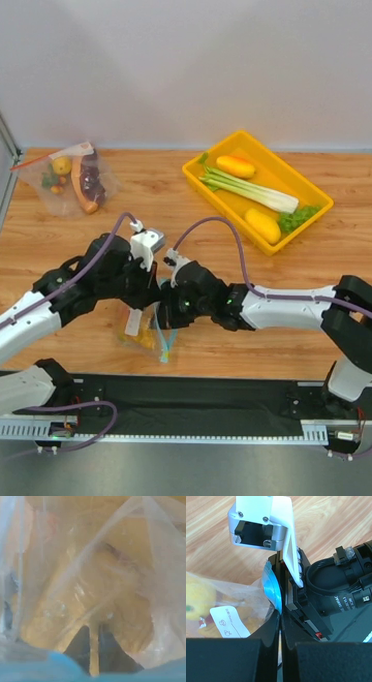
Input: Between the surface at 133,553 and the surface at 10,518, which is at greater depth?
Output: the surface at 10,518
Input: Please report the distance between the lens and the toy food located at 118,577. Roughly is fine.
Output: ~15cm
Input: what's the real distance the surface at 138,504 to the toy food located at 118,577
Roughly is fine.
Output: ~3cm
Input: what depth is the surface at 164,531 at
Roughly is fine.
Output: ~14cm
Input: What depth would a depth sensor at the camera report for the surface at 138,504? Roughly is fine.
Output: ~14cm
